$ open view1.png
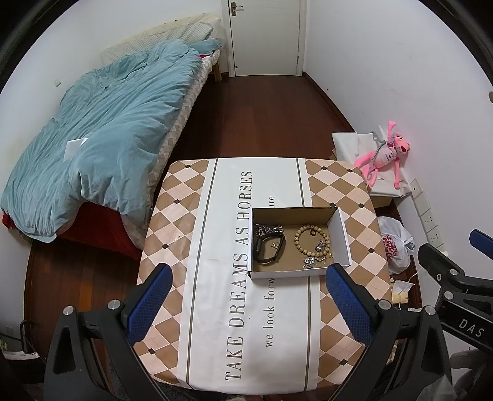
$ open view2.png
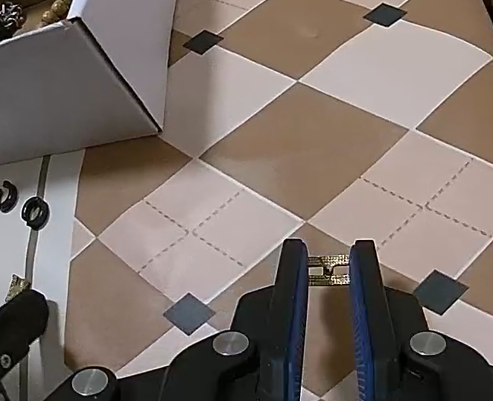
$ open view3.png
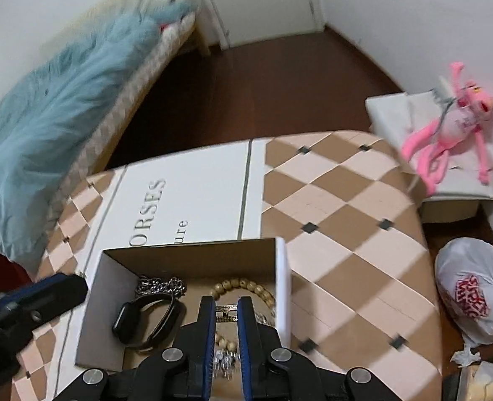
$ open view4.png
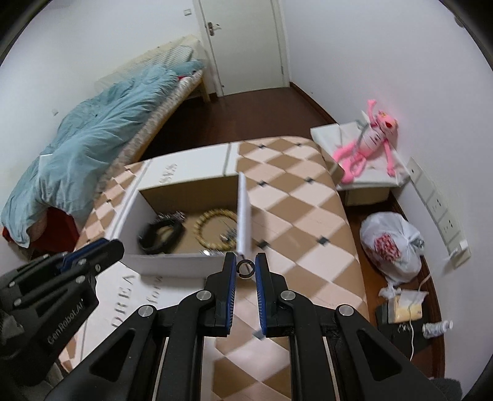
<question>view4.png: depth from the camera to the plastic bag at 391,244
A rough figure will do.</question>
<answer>It's roughly 46 centimeters from the lens.</answer>
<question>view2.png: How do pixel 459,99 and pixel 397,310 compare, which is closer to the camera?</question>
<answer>Pixel 397,310 is closest.</answer>
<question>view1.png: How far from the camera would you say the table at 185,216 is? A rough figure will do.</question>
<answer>43 centimeters, roughly.</answer>
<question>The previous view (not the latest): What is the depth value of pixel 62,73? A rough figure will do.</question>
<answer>Depth: 133 centimeters.</answer>
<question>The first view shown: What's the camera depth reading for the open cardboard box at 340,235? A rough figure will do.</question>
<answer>It's roughly 33 centimeters from the lens.</answer>
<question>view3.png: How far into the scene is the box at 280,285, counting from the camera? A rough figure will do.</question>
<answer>It's 16 centimeters away.</answer>
